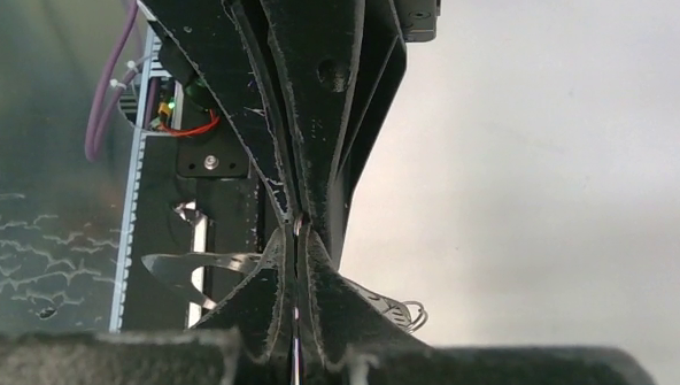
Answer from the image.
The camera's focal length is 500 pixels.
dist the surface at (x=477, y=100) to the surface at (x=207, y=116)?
28.4 centimetres
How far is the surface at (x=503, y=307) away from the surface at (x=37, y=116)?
49.7 centimetres
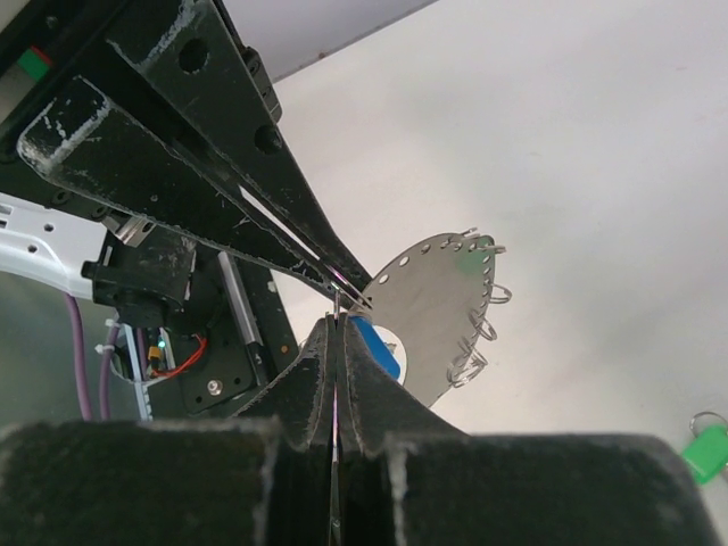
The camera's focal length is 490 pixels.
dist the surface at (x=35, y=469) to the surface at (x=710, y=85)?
59.5 centimetres
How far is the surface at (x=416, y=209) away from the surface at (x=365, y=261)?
7.2 centimetres
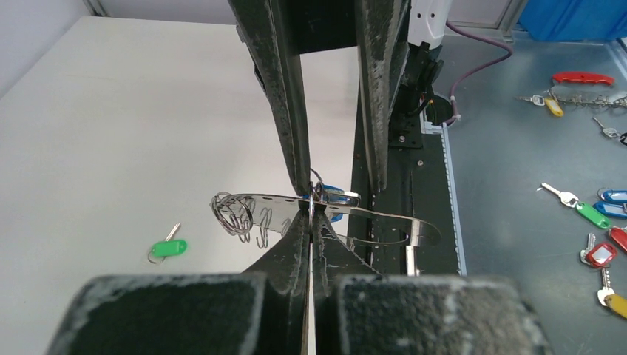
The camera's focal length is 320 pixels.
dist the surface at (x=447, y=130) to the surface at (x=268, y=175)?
32.8 centimetres
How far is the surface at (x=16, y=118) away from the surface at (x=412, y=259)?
74.9 centimetres
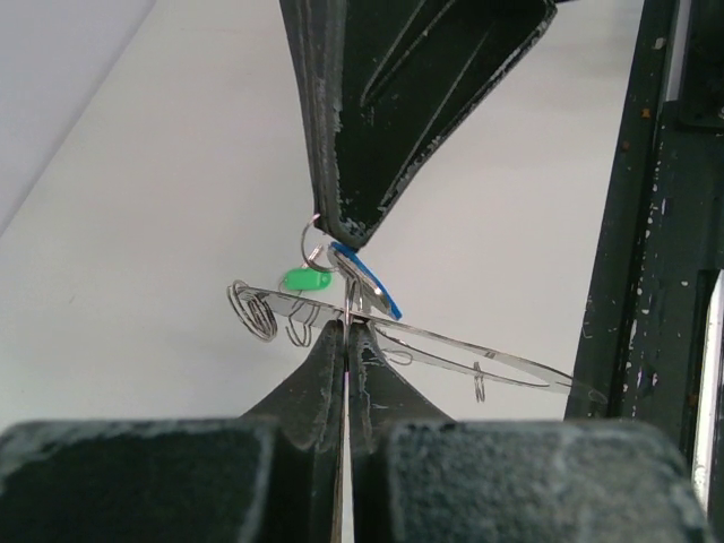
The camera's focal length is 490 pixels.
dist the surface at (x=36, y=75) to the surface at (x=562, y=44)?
66.3 centimetres
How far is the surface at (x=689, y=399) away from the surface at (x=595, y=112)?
28.0 centimetres
